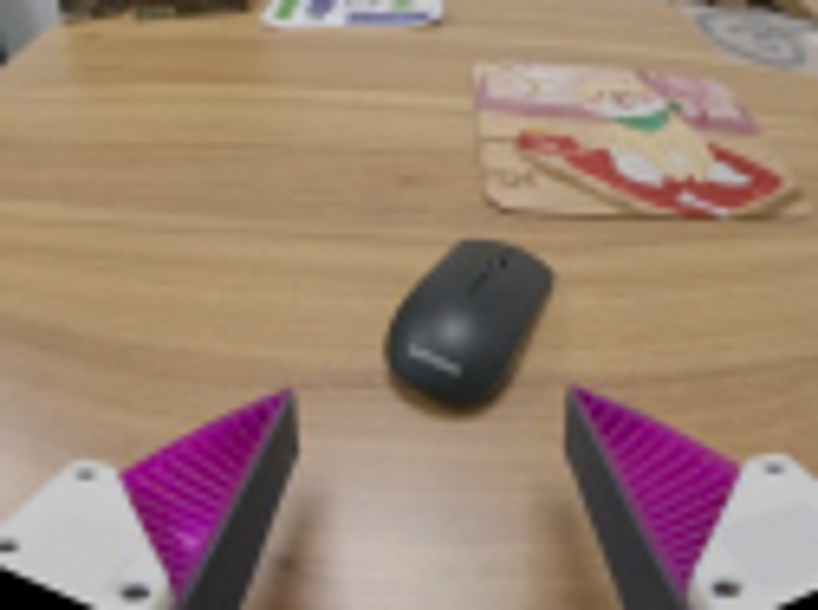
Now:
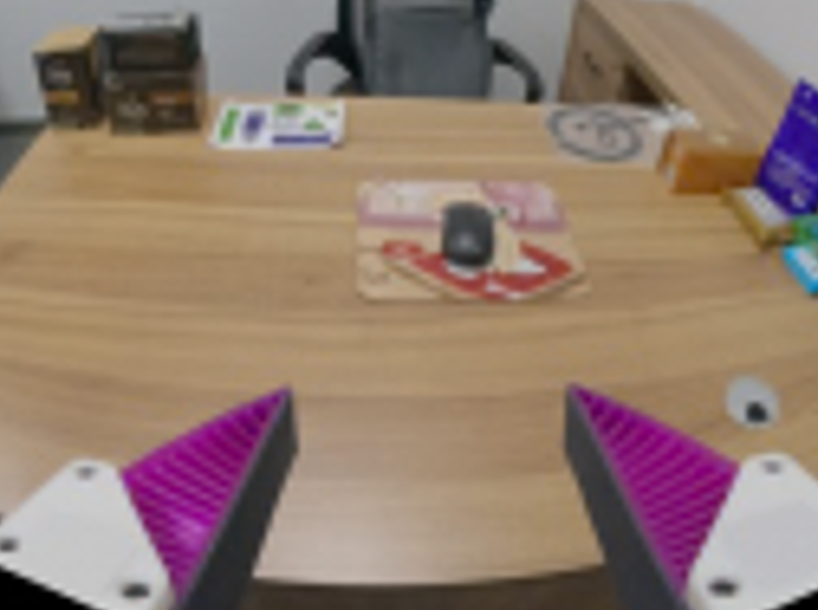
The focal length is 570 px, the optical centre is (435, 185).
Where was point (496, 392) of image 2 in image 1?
[727, 360]
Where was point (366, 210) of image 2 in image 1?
[487, 94]
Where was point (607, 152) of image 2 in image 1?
[771, 57]
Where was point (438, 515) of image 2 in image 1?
hidden
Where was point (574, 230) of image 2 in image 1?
[769, 135]
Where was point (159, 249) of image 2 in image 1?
[173, 140]
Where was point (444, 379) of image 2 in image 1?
[645, 339]
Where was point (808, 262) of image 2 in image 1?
out of view
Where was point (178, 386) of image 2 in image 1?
[171, 345]
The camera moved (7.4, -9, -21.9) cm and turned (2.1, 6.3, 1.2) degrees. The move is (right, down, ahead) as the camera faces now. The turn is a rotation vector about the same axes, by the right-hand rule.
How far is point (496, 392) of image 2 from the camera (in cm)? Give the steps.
In image 1: (727, 360)
Lens distortion: too large to triangulate
Estimated depth ≈ 50.2 cm
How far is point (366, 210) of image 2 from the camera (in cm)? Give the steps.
In image 1: (487, 94)
Lens distortion: small
Corrected for the turn = (487, 94) rotated by (-2.1, -6.3, -1.2) degrees = (422, 115)
Shift in y = 115 − 210 = -95 px
Pixels from centre = 115 − 185 = -70 px
Depth = (focal length × move down − pixels from centre × move ahead) / shift = (570 × (-9) − (-70) × (-21.9)) / (-95) = (-5130 − 1533) / (-95) = -6663 / (-95) = 70.1 cm
